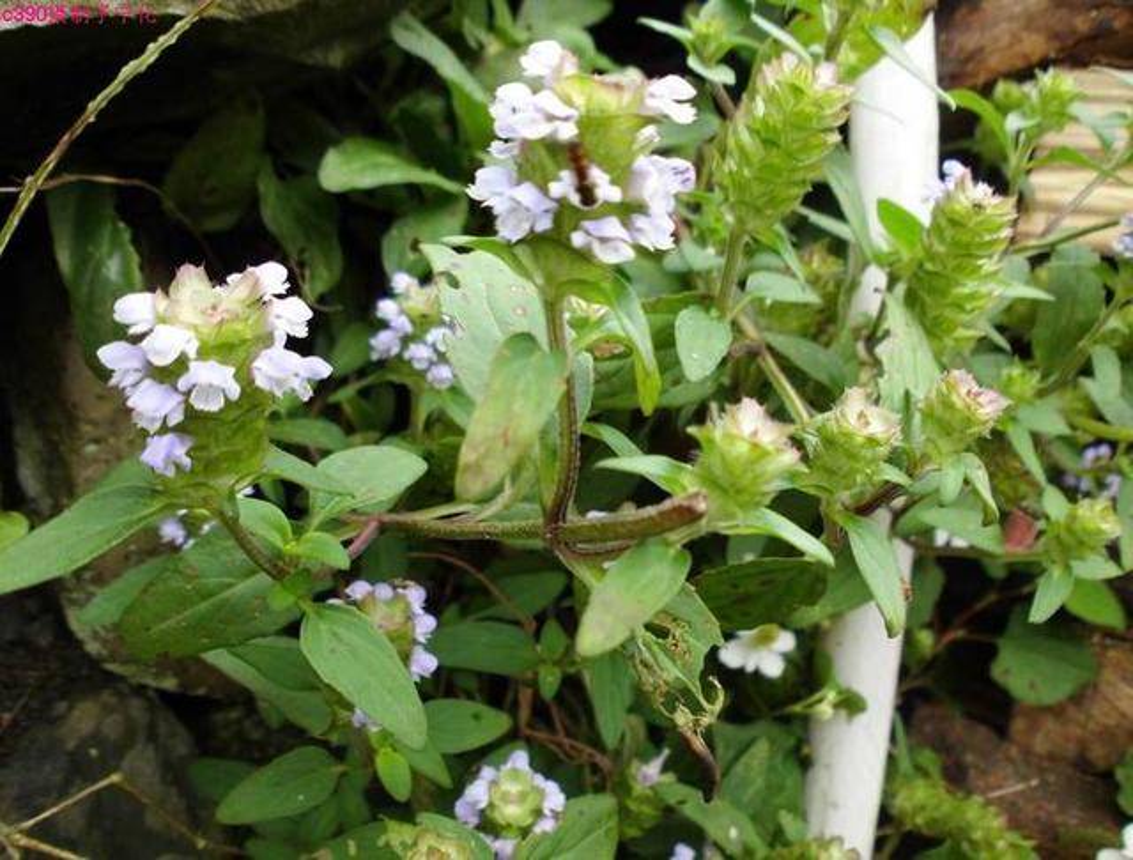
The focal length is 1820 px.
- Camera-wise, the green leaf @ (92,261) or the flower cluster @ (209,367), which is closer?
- Looks like the flower cluster.
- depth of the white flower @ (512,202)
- Close to 25.1cm.
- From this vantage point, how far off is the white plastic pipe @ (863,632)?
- It's roughly 38.2cm from the lens.
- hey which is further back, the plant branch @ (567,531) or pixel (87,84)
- Farther: pixel (87,84)
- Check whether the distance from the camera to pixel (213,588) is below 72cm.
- Yes
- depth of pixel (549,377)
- 25.3cm, roughly.
